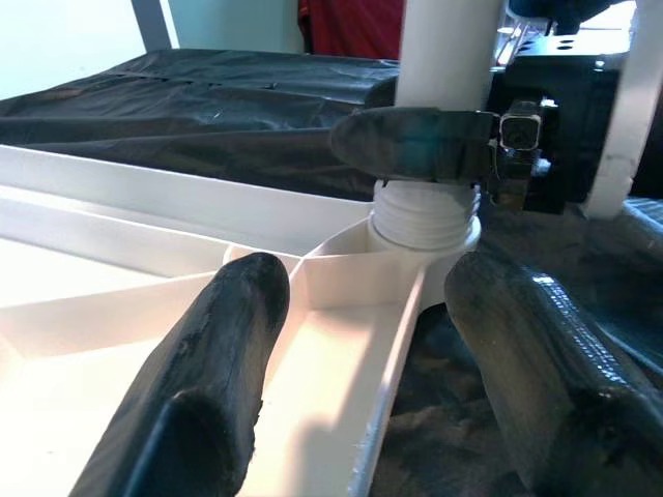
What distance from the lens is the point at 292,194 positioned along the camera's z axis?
0.709 ft

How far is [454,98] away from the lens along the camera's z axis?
0.14 meters

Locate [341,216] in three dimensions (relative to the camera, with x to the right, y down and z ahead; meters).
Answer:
(0.003, -0.016, 0.208)

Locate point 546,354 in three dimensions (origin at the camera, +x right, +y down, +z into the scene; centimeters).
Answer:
(3.2, 1.6, 6.3)

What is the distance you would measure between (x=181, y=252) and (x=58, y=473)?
9.8 cm

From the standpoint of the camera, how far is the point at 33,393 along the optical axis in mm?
162

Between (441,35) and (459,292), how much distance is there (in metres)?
0.09

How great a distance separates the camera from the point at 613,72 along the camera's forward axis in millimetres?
110

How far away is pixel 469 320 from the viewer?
0.287 feet

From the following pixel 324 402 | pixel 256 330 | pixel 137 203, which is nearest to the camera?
pixel 256 330

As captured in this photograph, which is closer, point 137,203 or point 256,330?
point 256,330

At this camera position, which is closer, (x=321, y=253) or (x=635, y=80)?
(x=635, y=80)

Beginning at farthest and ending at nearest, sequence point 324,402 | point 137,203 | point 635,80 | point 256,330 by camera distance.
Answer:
point 137,203 → point 324,402 → point 635,80 → point 256,330

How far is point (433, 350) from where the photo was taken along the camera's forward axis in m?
0.17

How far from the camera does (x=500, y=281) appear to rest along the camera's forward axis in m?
0.08

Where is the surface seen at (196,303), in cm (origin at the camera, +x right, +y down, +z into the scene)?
(-2.5, 1.0, 7.5)

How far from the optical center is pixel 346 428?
143 mm

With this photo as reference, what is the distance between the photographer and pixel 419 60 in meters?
0.14

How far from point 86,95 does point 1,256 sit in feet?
1.14

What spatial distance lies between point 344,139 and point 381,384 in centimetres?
8.5

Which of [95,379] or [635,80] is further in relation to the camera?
[95,379]

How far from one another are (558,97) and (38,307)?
7.79 inches
